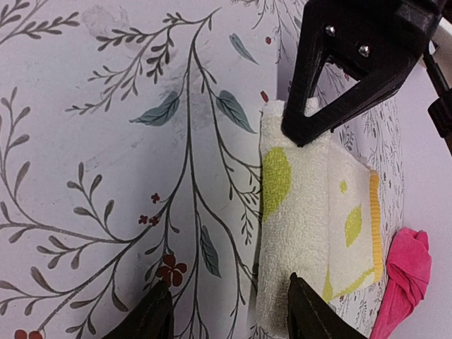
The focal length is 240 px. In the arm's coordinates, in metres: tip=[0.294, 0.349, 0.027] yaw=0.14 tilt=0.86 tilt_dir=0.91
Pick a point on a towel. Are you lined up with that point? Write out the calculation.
Towel: pixel (408, 265)
Spot straight below the gripper: (204, 279)
Gap right in the image ≈ 0.364 m
Gap up in the image ≈ -0.092 m, ignoring height (the point only appears above the landing spot because of the viewpoint)
Image right, in the arm's axes = (cos(yaw), sin(yaw)) = (cos(0.14), sin(0.14)) = (0.990, 0.140)
Image up, in the arm's axes = (-sin(yaw), cos(yaw)) = (-0.140, 0.990)
Move = gap right × image right + gap up × image up = 0.364 × (0.990, 0.140) + (-0.092) × (-0.140, 0.990) = (0.373, -0.040) m
Target = tip + move = (0.294, 0.349) + (0.373, -0.040) = (0.667, 0.309) m
Distance to move = √(0.373² + (-0.040)²) = 0.375 m
Lined up (within 0.02 m)? 0.375 ≥ 0.02, so no
